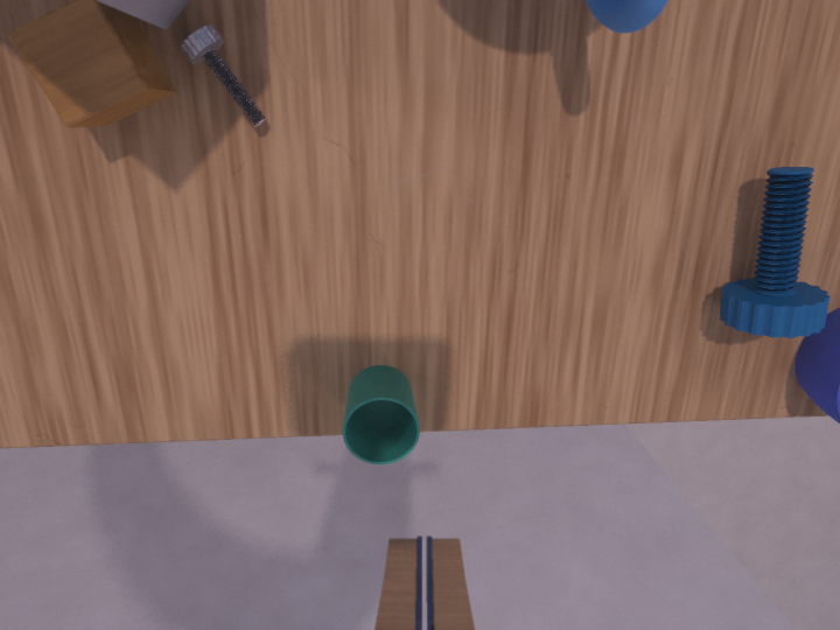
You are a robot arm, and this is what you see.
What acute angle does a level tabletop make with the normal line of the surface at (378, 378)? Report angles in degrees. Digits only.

2

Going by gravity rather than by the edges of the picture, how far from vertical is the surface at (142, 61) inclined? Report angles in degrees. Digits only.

0

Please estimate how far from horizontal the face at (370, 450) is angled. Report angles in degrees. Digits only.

89

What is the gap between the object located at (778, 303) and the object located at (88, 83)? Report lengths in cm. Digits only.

22.8

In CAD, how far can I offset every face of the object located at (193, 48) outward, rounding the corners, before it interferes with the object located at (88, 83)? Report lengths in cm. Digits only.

1.0

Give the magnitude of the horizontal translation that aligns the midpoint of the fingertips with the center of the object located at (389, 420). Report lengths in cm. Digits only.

2.0

